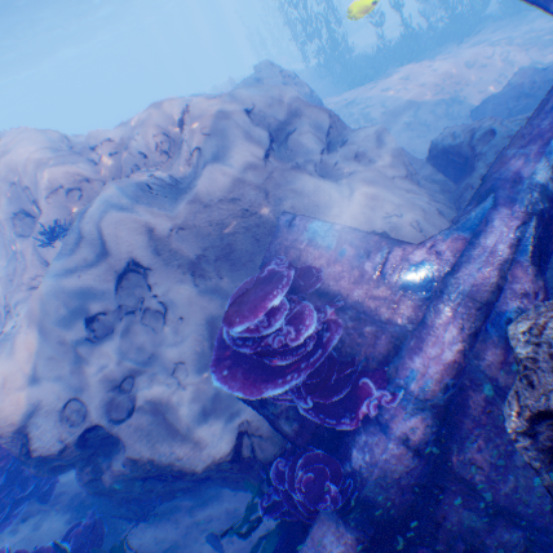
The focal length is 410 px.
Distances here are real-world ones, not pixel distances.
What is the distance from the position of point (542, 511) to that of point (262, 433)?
3.18 metres

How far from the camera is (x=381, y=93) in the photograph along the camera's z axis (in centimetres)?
1427

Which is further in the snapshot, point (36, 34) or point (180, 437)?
point (36, 34)

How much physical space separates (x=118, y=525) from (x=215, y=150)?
20.7 ft

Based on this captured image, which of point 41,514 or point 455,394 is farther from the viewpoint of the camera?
point 41,514

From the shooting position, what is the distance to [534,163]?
4121 mm

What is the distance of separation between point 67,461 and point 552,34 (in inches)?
738

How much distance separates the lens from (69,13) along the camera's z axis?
36.3 m

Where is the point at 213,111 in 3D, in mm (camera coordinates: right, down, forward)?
(-1069, -2886, 7033)

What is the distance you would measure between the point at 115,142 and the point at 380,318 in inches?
280

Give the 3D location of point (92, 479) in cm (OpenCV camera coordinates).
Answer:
(-282, 311, 692)

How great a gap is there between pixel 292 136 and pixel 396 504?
5671mm

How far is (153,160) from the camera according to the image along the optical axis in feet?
27.6

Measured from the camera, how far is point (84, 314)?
6.64 meters

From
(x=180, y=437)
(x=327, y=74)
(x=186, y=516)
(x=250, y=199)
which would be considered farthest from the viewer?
(x=327, y=74)

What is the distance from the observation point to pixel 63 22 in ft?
126

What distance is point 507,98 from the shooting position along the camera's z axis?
11220 millimetres

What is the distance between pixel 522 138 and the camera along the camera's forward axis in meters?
4.34

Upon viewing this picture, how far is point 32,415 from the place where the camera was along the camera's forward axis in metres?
6.35

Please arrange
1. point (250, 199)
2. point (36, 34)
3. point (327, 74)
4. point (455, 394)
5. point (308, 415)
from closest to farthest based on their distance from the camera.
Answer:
point (455, 394)
point (308, 415)
point (250, 199)
point (327, 74)
point (36, 34)

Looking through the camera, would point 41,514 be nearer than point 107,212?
No

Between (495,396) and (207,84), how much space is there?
3187 inches

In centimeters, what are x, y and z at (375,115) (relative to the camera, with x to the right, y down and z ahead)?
(340, -554, 1350)
